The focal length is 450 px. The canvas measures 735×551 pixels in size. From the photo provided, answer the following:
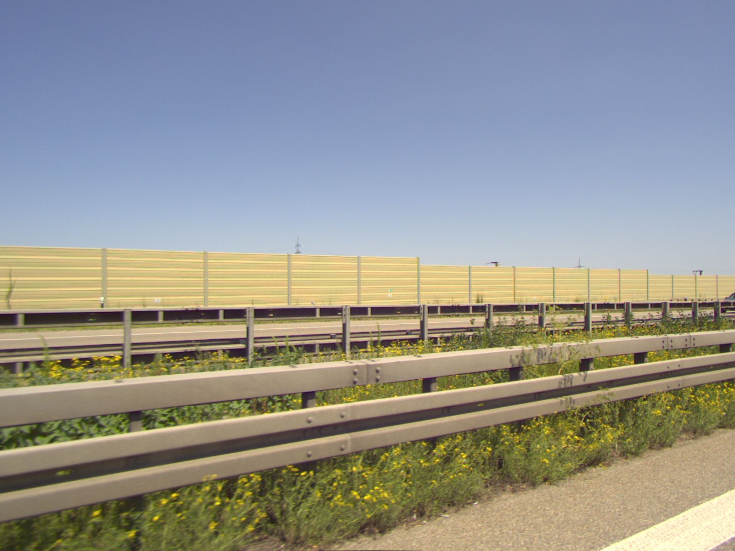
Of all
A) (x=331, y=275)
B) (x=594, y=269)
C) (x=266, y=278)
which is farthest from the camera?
(x=594, y=269)

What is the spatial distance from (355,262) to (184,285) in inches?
433

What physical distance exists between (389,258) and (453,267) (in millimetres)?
5945

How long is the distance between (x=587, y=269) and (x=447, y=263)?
56.5 feet

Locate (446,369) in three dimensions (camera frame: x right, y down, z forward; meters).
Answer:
(0.62, 0.71, 3.51)

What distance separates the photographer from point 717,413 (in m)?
4.79

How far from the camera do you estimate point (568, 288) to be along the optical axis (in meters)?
42.0

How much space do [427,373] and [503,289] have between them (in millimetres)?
36079

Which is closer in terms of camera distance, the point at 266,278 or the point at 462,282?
the point at 266,278

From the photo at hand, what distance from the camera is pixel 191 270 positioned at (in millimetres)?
25659

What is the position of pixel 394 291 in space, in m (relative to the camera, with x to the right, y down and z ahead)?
(1.96, 1.09, 32.44)

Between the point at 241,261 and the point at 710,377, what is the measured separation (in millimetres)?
24632

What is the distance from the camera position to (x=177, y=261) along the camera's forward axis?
25282 mm

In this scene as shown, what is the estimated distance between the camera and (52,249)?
73.8ft

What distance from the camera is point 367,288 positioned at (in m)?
31.2

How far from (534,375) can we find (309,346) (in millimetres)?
2896

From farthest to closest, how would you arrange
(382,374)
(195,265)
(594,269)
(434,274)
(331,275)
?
(594,269)
(434,274)
(331,275)
(195,265)
(382,374)

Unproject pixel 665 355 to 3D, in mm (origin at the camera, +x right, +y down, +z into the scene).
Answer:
(3875, 996, 5831)

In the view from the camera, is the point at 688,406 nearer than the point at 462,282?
Yes

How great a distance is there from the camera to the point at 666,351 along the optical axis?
582 cm

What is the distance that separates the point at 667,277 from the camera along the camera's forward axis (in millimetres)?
50648

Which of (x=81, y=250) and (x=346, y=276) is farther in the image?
(x=346, y=276)

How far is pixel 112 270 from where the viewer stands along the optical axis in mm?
23714
